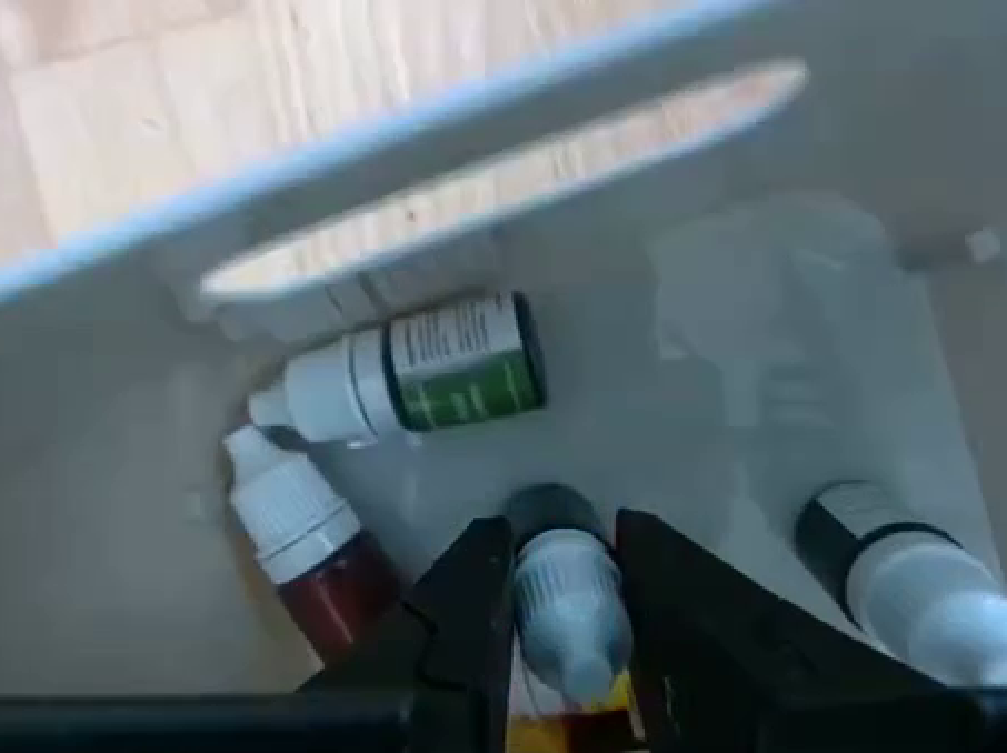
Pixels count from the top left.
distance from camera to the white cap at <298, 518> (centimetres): 11.9
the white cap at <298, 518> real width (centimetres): 1.5
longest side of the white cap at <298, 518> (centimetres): 2.6
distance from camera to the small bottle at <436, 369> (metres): 0.112
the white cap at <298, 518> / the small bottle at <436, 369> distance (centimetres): 3.4
